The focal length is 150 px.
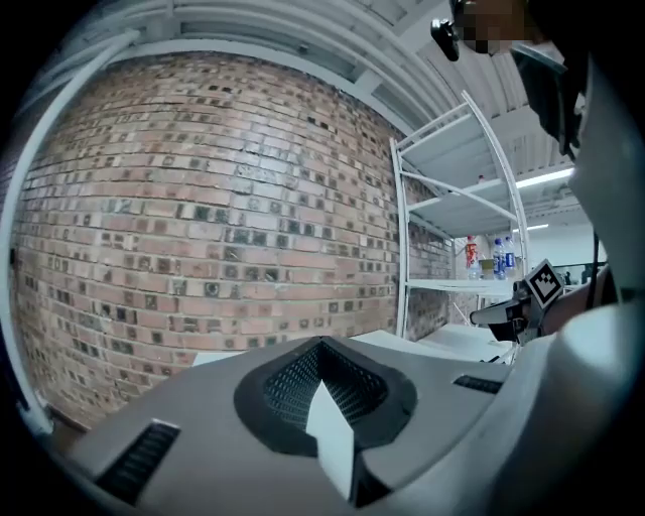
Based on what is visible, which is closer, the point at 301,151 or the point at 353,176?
the point at 301,151

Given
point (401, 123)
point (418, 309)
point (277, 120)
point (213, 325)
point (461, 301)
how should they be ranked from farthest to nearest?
point (461, 301), point (401, 123), point (418, 309), point (277, 120), point (213, 325)

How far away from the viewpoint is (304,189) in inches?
23.50

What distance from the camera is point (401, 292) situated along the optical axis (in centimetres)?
76.0

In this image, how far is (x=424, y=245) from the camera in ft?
3.337

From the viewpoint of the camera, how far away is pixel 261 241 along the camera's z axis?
1.659 feet

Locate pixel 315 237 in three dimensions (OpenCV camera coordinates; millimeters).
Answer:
(-29, -74, 604)

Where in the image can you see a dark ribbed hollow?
(345, 383)

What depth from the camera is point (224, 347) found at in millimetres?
413

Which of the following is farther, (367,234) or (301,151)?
(367,234)

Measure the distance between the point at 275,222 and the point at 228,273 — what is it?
0.794ft

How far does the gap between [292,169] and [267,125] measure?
25.8cm

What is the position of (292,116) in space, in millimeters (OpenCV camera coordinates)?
(-151, -695, 592)

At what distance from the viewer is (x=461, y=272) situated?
1.283 m

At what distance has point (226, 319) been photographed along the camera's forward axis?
429mm

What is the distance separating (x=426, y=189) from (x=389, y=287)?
101.8 cm

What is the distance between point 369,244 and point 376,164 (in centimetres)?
52.6

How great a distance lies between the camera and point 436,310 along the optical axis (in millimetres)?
1080
